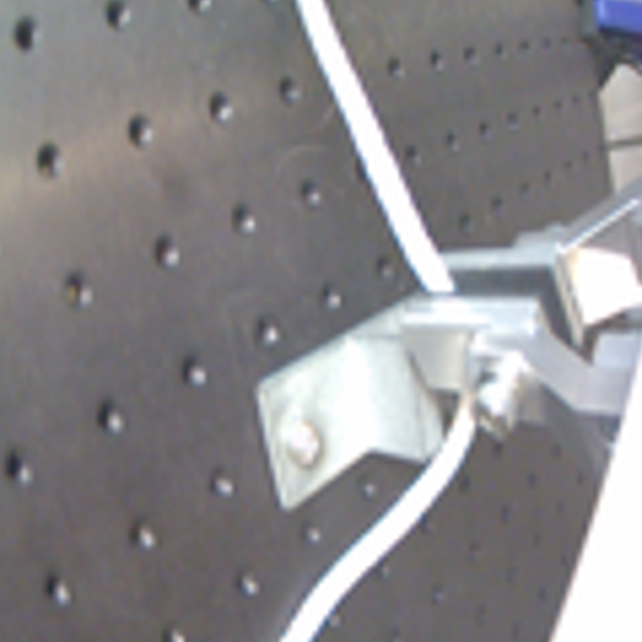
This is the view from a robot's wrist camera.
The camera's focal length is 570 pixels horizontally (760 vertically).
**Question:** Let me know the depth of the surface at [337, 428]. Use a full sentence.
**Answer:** The surface at [337, 428] sits 17.5 centimetres from the camera.

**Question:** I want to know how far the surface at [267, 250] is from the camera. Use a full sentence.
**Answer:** Looking through the camera, the surface at [267, 250] is about 16.3 centimetres away.

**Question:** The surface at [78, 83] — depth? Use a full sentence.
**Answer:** In this image, the depth of the surface at [78, 83] is roughly 12.8 centimetres.

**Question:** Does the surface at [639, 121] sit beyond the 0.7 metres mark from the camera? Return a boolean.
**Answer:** true

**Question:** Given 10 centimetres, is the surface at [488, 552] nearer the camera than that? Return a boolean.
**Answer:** false

